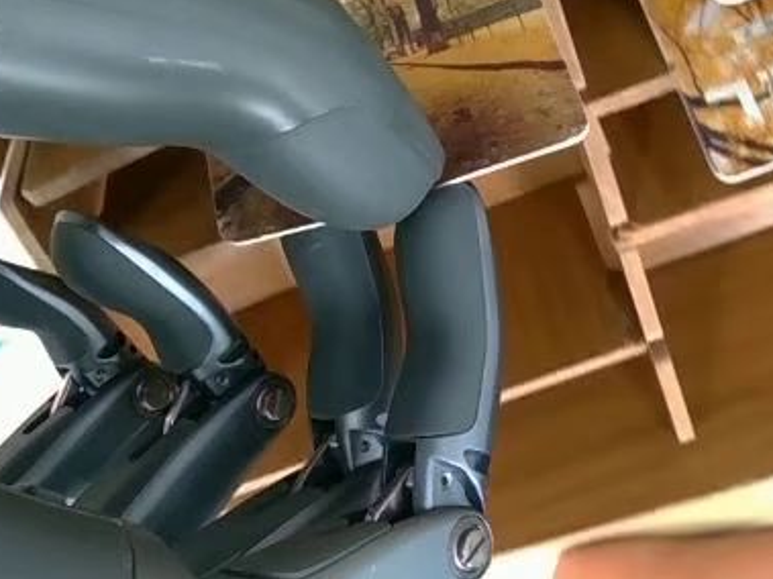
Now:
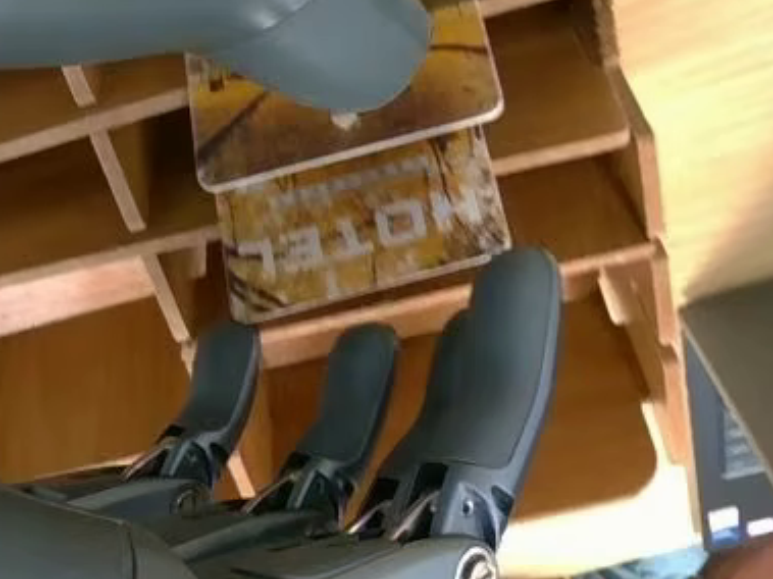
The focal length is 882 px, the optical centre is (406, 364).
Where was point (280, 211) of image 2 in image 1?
[750, 44]
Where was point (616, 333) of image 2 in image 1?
out of view
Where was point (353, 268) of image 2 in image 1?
out of view
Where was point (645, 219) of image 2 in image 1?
out of view
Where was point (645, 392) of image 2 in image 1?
out of view
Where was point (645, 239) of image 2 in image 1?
out of view
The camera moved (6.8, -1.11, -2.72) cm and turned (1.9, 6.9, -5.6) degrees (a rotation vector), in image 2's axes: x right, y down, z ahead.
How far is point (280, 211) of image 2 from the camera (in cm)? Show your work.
In image 1: (750, 44)
Lens distortion: small
Without the rotation = (750, 44) rotated by (-1.9, -6.9, 5.6) degrees = (656, 117)
Disparity in x = 656 - 280 = 376 px
Pixels from centre = 656 - 406 = 250 px
Depth = (focal length · move right - pixels from centre · move ahead) / disparity = (882 · 6.8 - 250 · (-2.72)) / 376 = (5997.6 - (-680)) / 376 = 6677.6 / 376 = 17.8 cm
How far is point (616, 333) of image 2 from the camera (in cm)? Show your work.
In image 1: out of view, so can't triangulate
Depth by eye ≈ 23.0 cm
